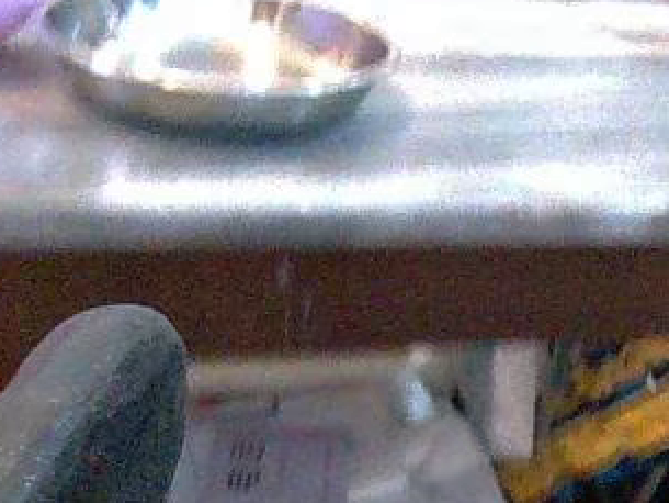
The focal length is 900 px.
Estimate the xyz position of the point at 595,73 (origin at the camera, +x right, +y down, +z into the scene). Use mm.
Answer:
(155, -106, 526)

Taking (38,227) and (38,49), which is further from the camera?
(38,49)

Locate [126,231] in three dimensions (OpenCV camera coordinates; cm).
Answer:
(-7.1, -0.7, 31.7)

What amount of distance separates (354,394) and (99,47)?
1.987 feet

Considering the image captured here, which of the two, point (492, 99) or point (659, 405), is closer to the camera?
point (492, 99)

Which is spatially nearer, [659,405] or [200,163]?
[200,163]

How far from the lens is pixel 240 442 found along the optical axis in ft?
2.91

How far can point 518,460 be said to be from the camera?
928 millimetres

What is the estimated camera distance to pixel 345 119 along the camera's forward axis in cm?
41.1

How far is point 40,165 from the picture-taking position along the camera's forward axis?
0.34m

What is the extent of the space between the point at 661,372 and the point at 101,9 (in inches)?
25.30

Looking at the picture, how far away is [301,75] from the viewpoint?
43.0 centimetres

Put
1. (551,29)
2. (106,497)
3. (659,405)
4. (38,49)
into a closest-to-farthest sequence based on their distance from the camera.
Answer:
(106,497) → (38,49) → (551,29) → (659,405)

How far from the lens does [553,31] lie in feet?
1.97

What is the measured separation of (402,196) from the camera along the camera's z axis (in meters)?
0.35

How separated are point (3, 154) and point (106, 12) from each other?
0.12m

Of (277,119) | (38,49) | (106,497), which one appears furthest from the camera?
(38,49)

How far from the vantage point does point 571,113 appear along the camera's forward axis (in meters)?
0.46

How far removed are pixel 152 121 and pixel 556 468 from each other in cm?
75.5

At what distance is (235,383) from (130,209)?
0.62 m

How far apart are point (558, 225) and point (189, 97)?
152 mm

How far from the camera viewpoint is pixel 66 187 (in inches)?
12.91

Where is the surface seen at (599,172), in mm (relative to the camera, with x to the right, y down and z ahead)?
(119, -36, 395)
